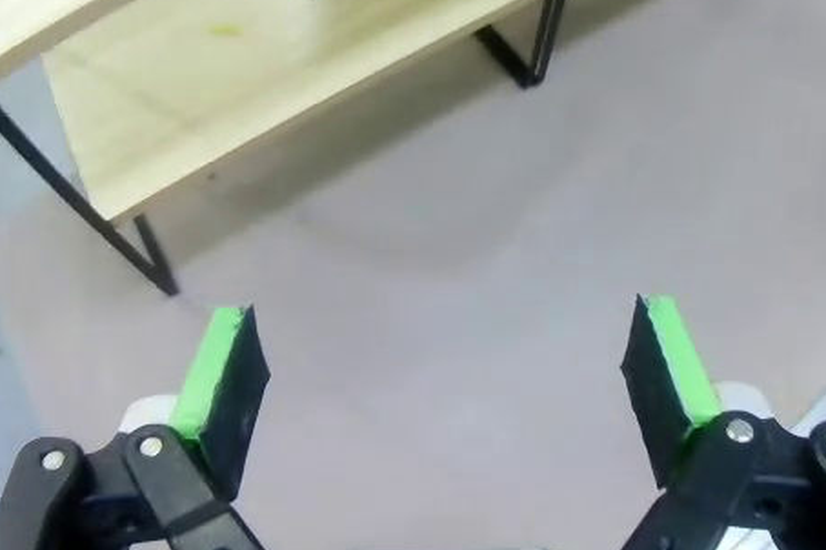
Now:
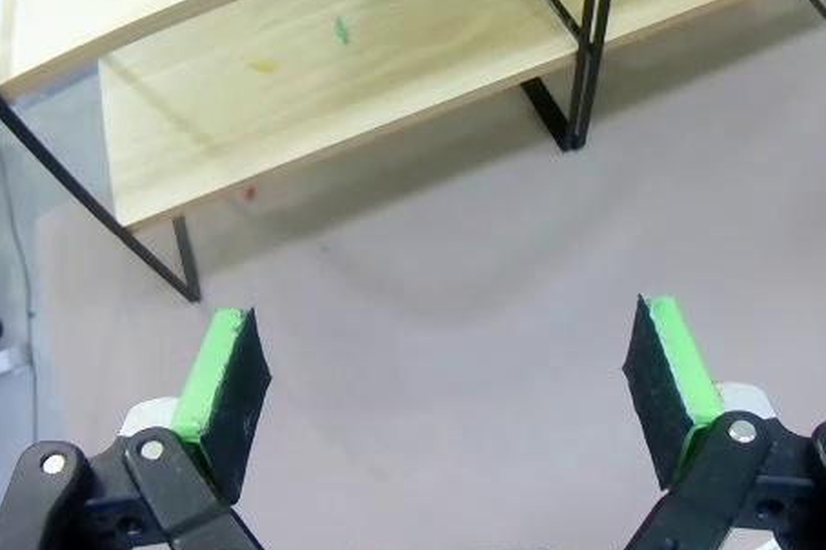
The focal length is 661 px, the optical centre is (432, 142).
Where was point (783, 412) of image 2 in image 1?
[776, 308]
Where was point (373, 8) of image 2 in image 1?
out of view
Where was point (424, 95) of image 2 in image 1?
[406, 40]
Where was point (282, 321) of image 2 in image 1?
[269, 300]
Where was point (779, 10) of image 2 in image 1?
out of view
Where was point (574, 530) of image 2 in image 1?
[611, 455]
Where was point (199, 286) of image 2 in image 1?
[174, 279]
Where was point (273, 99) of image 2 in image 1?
[245, 63]
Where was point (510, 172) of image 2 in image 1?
[476, 114]
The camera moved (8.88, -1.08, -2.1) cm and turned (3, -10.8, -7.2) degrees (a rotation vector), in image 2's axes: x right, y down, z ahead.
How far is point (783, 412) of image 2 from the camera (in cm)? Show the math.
Match in image 1: (776, 308)
Lens distortion: too large to triangulate
Estimated depth ≈ 50.7 cm
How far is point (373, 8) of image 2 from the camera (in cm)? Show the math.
Match in image 1: out of view, so can't triangulate
Estimated depth ≈ 57.8 cm
